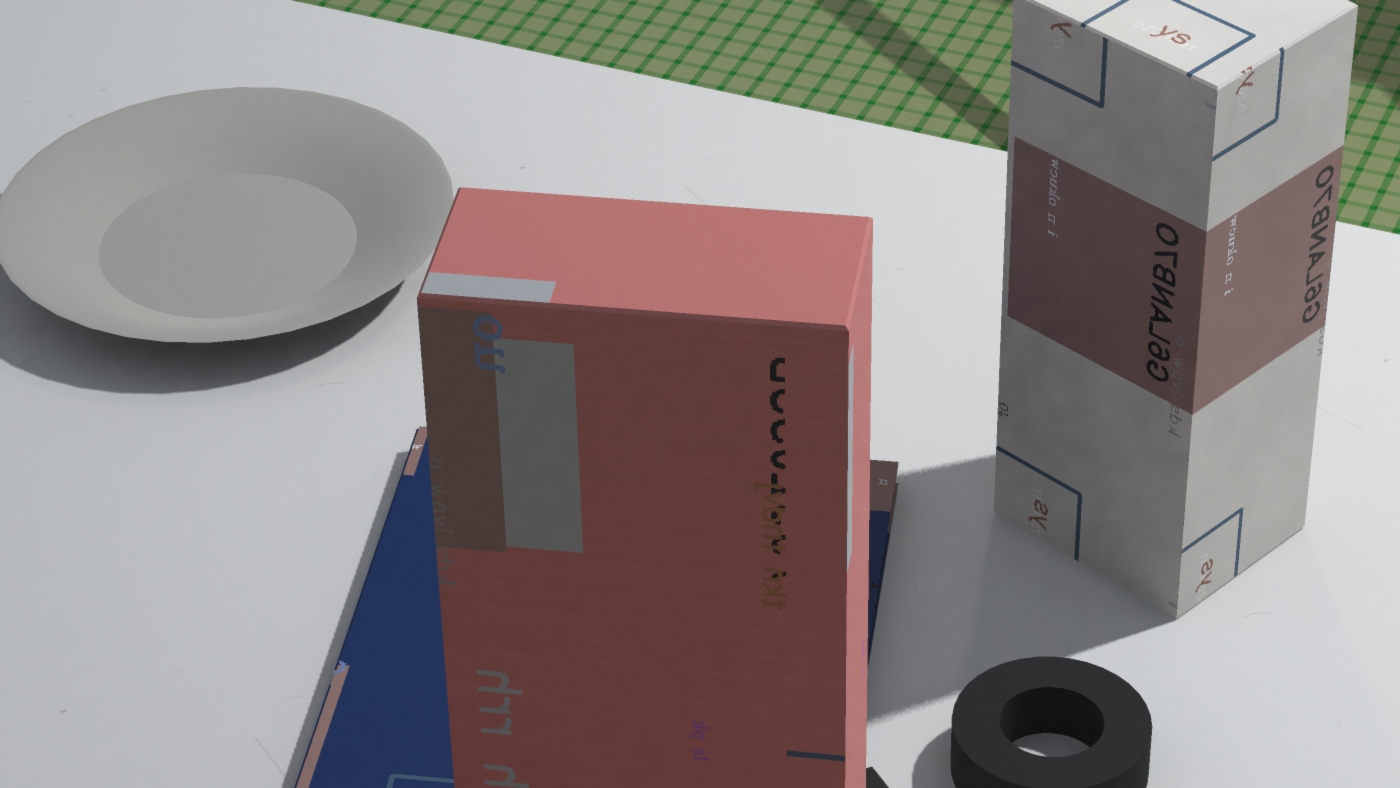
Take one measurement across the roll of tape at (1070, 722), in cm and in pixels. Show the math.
True span ≈ 6.1 cm
Opposite edges: (952, 722), (1151, 722)
Span in pixels = 1151 - 952 = 199 px
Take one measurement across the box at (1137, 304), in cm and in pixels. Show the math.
True span ≈ 10.3 cm
Opposite edges: (1002, 299), (1326, 311)
Span in pixels = √((1326 - 1002)² + (311 - 299)²) = 324 px
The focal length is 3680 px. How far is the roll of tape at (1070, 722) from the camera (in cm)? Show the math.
Distance from the camera = focal length × true span / span in pixels = 3680 × 6.1 / 199 = 112.8 cm
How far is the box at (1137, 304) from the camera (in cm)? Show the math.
Distance from the camera = focal length × true span / span in pixels = 3680 × 10.3 / 324 = 117.0 cm
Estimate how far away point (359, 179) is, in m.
1.391
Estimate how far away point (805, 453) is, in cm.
75.0
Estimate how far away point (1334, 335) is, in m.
1.315
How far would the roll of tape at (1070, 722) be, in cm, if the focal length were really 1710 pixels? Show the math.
Distance from the camera = focal length × true span / span in pixels = 1710 × 6.1 / 199 = 52.4 cm
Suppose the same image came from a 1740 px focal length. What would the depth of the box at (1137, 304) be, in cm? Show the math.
Distance from the camera = focal length × true span / span in pixels = 1740 × 10.3 / 324 = 55.3 cm
